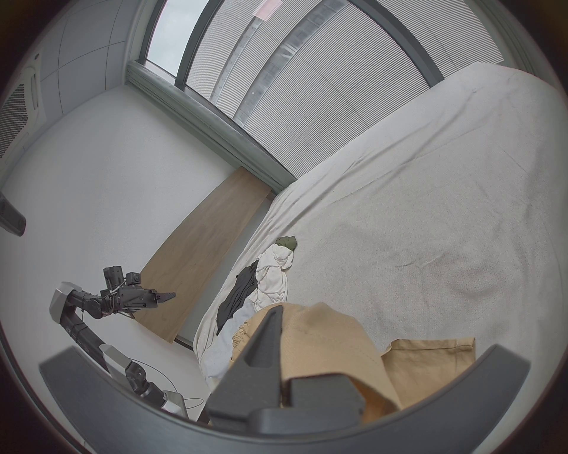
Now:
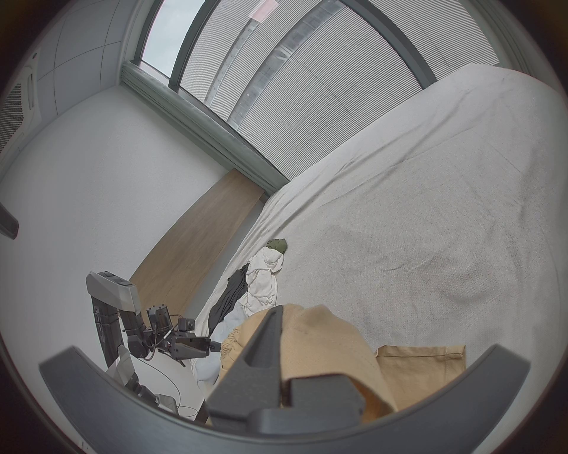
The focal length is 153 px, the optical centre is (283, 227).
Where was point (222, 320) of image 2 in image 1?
[231, 317]
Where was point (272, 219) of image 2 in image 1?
[280, 216]
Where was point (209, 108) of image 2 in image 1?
[215, 106]
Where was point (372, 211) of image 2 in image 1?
[383, 209]
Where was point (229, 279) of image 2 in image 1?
[237, 276]
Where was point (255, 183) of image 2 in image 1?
[262, 181]
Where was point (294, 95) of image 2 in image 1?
[301, 93]
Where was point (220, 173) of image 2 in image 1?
[227, 171]
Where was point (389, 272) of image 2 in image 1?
[401, 268]
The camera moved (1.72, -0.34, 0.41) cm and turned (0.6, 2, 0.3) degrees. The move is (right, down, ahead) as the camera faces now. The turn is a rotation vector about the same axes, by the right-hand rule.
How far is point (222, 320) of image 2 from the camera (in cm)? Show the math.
In image 1: (231, 317)
Lens distortion: too large to triangulate
Depth ≈ 50.3 cm
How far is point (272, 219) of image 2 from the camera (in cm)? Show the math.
In image 1: (280, 216)
Lens distortion: small
Corrected for the turn = (280, 216) rotated by (-0.6, -2, -0.3) degrees = (275, 218)
Shift in x = 275 - 272 = 3 px, too small to triangulate
Depth ≈ 93.5 cm
